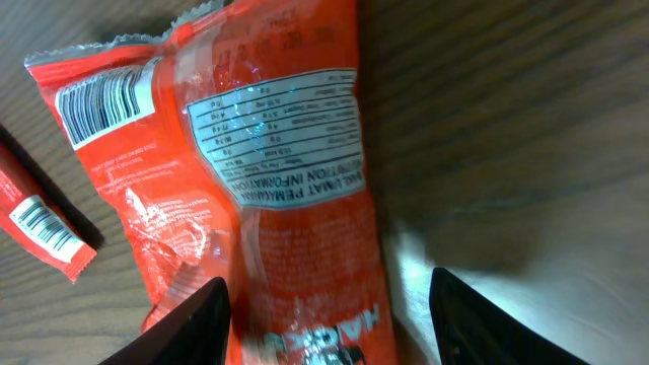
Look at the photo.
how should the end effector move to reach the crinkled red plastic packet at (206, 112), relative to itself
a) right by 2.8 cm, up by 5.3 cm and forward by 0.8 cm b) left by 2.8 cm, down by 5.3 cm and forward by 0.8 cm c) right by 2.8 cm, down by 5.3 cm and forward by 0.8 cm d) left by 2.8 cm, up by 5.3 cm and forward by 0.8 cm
d
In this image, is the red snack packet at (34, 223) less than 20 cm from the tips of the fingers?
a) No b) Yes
b
